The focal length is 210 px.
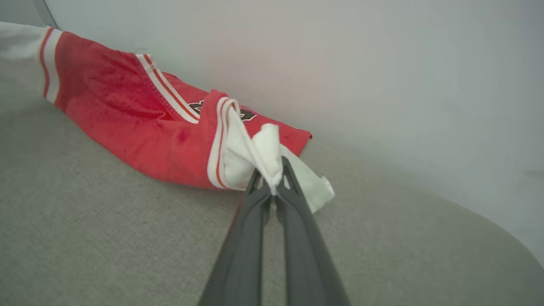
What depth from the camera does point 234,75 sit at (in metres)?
0.477

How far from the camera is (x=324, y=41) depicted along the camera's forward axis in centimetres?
36.6

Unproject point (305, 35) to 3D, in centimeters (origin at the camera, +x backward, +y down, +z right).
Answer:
(-37.1, -20.9, 6.3)

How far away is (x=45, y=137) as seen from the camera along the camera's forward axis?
22.8cm

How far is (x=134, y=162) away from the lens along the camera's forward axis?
21.8cm

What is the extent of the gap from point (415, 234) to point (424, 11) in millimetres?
316

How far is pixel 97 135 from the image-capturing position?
0.776 ft

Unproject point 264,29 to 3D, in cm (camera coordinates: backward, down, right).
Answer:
(-39.1, -23.0, -1.3)

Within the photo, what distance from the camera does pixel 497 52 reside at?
0.935ft

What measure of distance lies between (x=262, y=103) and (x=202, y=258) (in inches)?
14.98

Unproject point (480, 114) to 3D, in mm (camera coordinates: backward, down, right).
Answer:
(-344, -64, 367)

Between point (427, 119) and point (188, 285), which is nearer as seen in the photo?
point (188, 285)

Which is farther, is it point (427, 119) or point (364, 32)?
point (427, 119)

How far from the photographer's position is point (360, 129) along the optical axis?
17.61 inches

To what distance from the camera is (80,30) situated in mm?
568

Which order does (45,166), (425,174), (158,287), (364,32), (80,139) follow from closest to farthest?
1. (158,287)
2. (45,166)
3. (80,139)
4. (364,32)
5. (425,174)

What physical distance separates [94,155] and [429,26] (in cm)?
48.2

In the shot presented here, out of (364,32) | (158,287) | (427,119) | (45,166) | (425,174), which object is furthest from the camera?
(425,174)

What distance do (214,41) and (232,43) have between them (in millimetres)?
43

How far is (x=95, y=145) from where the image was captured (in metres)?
0.230

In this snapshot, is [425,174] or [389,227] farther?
[425,174]

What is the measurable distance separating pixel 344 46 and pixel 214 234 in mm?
360

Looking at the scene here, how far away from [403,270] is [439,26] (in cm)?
34.3
